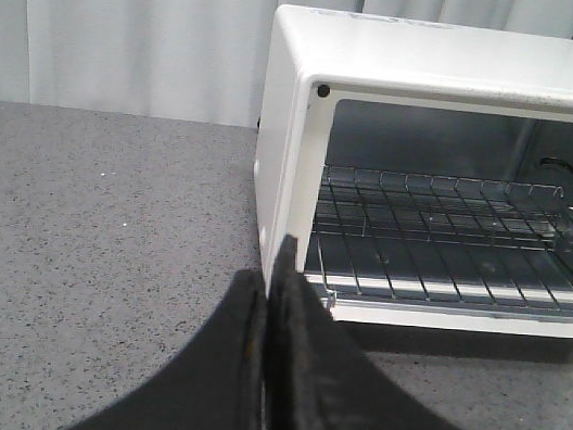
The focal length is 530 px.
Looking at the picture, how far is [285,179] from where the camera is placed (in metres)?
0.351

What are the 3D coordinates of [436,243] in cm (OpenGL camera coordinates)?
(13.6, -2.6, -48.9)

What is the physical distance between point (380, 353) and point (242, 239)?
0.171 metres

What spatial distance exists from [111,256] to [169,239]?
5.6cm

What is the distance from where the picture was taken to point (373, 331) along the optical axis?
1.386 ft

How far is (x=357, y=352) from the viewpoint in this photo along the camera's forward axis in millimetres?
86

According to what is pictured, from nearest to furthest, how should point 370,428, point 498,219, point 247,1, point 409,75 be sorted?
point 370,428
point 409,75
point 498,219
point 247,1

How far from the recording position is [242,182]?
1.975ft

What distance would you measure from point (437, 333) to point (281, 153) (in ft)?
0.645

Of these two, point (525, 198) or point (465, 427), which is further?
point (525, 198)

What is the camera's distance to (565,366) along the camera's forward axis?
1.379 ft

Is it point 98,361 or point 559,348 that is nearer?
point 98,361

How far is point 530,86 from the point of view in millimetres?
332

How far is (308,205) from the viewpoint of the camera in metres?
0.360

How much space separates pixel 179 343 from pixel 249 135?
394 mm

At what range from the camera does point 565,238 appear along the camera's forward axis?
534mm

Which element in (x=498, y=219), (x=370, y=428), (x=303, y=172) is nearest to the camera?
(x=370, y=428)

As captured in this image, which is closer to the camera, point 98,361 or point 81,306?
point 98,361

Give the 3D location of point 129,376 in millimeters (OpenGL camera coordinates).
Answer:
(-103, -105, -353)

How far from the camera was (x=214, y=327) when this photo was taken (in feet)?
0.307

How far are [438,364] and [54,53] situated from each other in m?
0.583

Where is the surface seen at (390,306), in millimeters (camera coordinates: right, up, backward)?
(75, -66, -389)

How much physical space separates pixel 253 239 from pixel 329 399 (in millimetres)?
440
